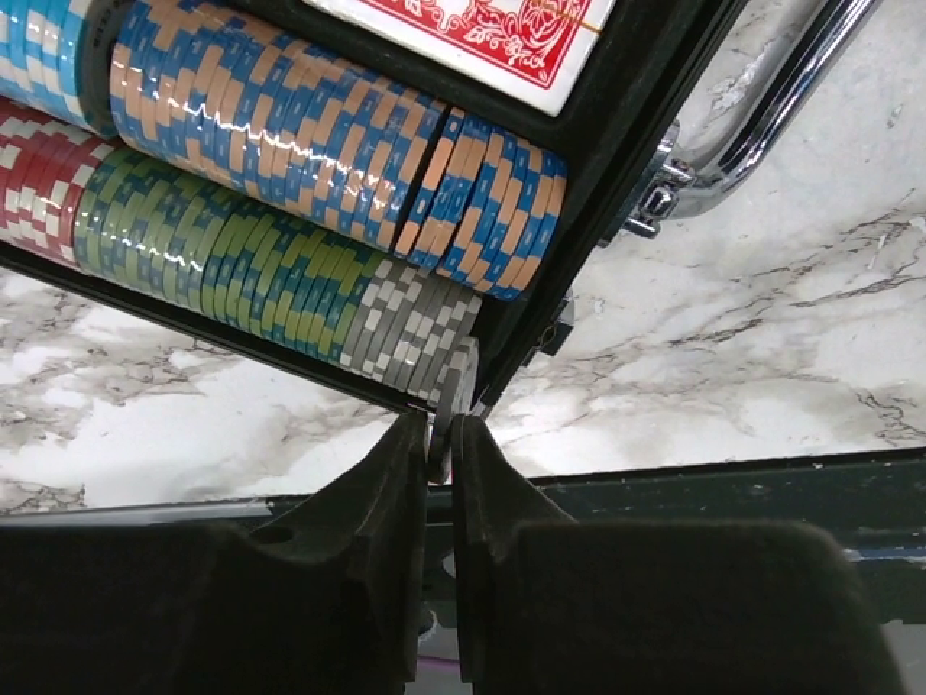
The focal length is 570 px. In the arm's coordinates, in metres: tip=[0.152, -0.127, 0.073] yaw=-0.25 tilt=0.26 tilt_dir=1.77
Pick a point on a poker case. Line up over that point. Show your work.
Poker case: at (654, 49)
Where the gripper would land: (442, 426)
Offset right in the image ~ 0.041 m
Offset up in the image ~ 0.086 m
Image right, in the arm's axes = (cos(yaw), sin(yaw)) = (cos(-0.25), sin(-0.25)) = (0.969, -0.247)
Image up, in the arm's axes = (-sin(yaw), cos(yaw)) = (0.247, 0.969)
Move = offset right * image right + offset up * image up = 0.041 * (0.969, -0.247) + 0.086 * (0.247, 0.969) = (0.061, 0.073) m
New position = tip + move = (0.152, -0.127) + (0.061, 0.073) = (0.213, -0.054) m
Distance to move = sqrt(0.061**2 + 0.073**2) = 0.095 m
Lined up before the move (within 0.02 m)? 0.095 >= 0.02, so no
